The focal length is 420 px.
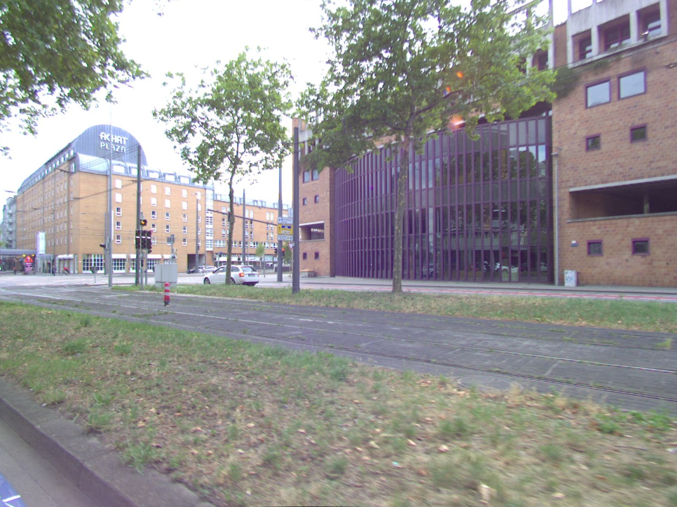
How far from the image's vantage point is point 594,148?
91.8ft

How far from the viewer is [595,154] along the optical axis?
2800cm

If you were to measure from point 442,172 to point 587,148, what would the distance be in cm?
962

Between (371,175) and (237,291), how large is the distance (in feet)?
73.1

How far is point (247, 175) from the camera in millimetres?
26093

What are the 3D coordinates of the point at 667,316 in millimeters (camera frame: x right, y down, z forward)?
(7423, 1389, 10063)

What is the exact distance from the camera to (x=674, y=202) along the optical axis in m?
35.7

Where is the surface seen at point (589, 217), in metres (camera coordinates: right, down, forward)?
(17.03, -2.40, 29.95)

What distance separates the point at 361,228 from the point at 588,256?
18265 mm

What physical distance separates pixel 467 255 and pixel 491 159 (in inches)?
277

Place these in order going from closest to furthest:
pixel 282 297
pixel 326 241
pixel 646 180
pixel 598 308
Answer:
1. pixel 598 308
2. pixel 282 297
3. pixel 646 180
4. pixel 326 241

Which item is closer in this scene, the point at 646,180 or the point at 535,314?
the point at 535,314

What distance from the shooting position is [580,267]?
28.5 metres

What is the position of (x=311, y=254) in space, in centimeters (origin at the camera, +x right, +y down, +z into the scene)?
(-331, 8, 5069)

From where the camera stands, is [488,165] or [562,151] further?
[488,165]

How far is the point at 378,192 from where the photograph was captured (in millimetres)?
38028

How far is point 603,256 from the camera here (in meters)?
27.6

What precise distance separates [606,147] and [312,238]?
3662 centimetres

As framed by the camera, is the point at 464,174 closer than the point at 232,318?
No

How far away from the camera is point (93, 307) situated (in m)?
15.1

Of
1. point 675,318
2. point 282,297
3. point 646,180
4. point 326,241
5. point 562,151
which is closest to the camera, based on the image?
point 675,318

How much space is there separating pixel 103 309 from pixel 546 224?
1114 inches

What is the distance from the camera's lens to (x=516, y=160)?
102ft
